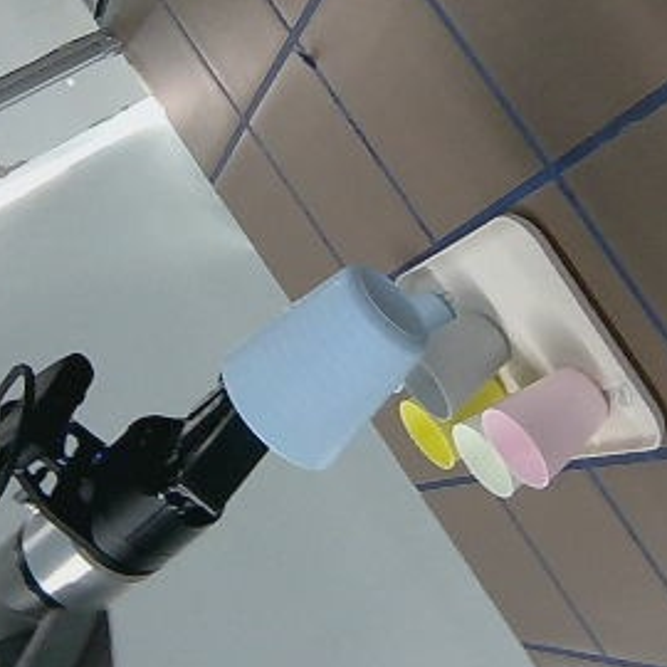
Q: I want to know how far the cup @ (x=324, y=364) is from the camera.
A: Around 62.4 centimetres
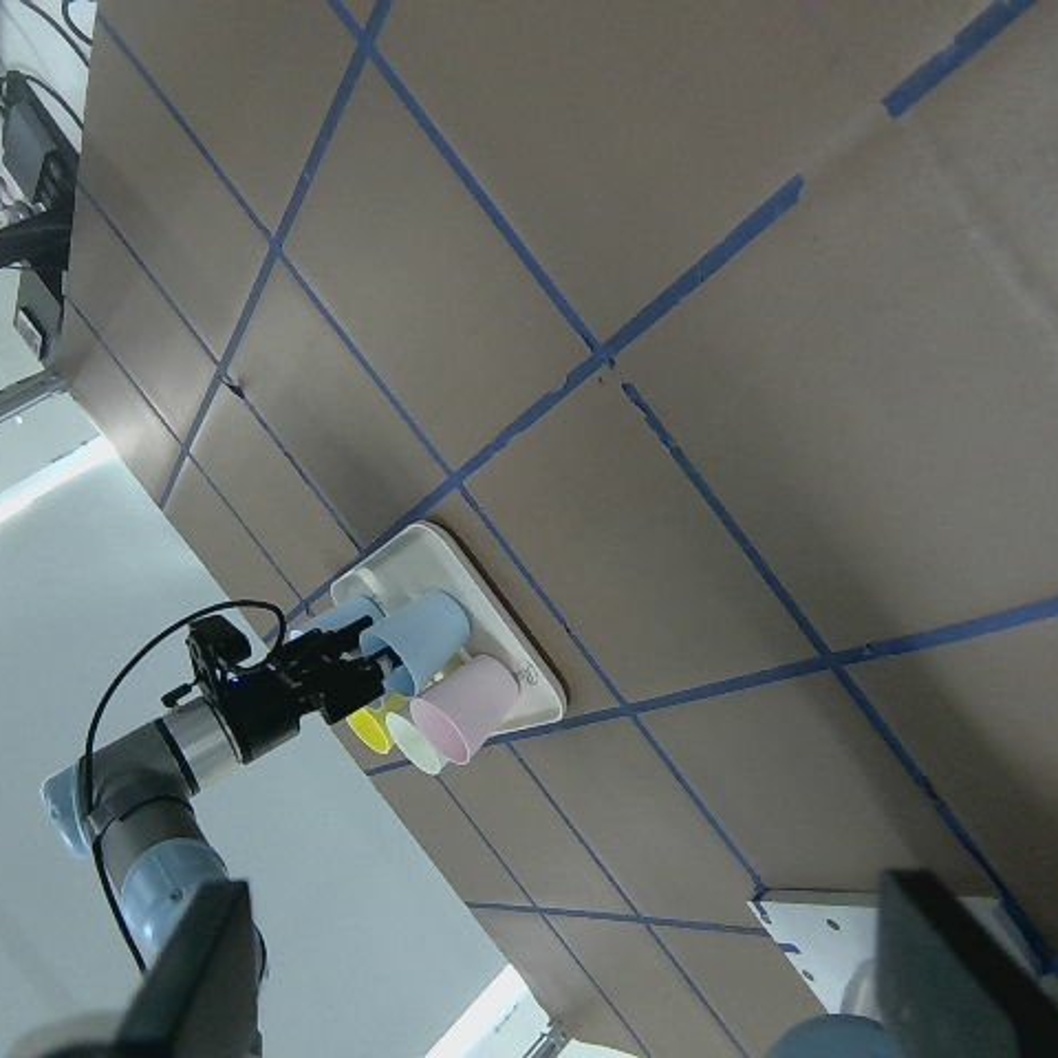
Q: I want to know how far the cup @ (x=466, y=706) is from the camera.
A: Around 94.1 centimetres
